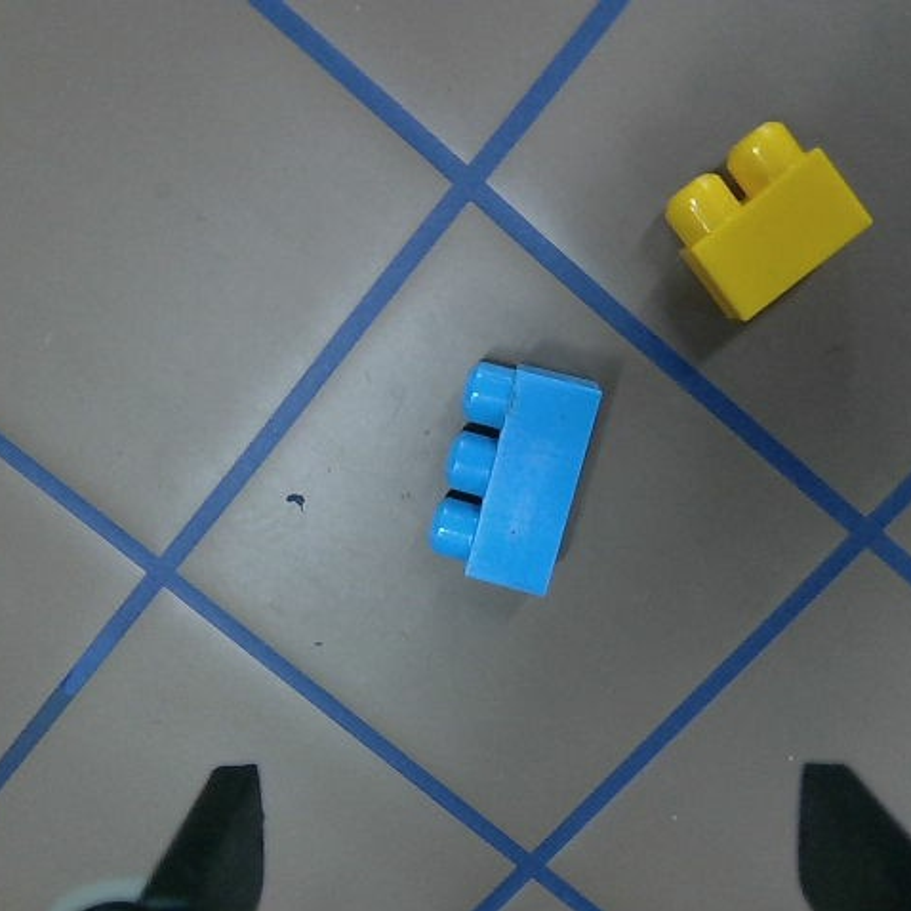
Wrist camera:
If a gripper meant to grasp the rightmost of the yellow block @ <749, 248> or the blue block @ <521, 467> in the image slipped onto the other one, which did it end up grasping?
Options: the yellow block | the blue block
the blue block
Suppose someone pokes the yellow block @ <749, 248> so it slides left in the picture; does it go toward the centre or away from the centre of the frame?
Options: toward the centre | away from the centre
toward the centre
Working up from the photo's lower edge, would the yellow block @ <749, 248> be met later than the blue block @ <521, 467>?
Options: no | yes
yes
